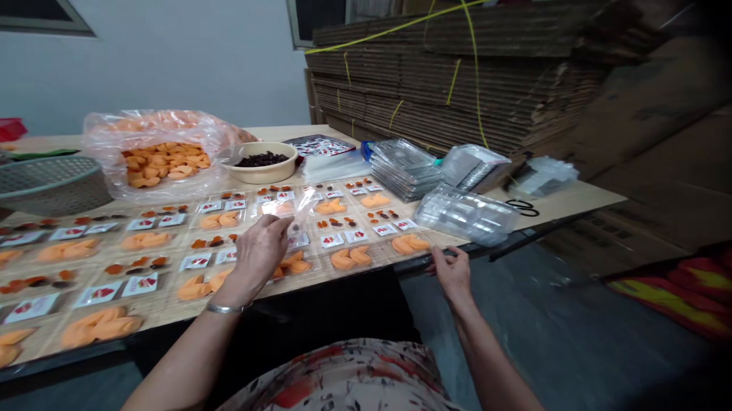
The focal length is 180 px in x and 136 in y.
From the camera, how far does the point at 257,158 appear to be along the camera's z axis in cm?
63.1

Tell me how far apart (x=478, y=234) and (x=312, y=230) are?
394 millimetres

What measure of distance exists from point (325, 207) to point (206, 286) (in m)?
0.316

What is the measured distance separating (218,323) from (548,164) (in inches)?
34.35

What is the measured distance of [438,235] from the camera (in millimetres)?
463

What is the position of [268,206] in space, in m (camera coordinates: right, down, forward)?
(-0.266, 0.003, 0.465)

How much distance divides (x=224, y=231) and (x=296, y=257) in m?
0.199

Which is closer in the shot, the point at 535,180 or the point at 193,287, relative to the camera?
the point at 193,287

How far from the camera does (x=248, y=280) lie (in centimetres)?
21.9

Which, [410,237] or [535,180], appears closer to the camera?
[410,237]

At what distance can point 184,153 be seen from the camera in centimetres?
58.7

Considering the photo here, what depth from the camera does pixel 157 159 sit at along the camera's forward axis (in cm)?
52.8

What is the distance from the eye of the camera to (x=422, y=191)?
1.805 feet

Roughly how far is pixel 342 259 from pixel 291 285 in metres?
0.110

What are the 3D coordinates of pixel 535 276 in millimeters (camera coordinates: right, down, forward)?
(1061, 602, 1221)

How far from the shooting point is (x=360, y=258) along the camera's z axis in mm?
364

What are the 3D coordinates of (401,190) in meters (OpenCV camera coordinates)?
(0.102, -0.057, 0.547)

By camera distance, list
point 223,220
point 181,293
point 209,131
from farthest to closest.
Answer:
point 209,131 → point 223,220 → point 181,293

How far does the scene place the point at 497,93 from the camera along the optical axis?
482 millimetres

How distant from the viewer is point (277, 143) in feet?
2.139

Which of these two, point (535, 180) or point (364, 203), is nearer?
point (364, 203)

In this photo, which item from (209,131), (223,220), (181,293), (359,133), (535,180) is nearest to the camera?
(181,293)

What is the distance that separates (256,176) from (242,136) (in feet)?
0.900
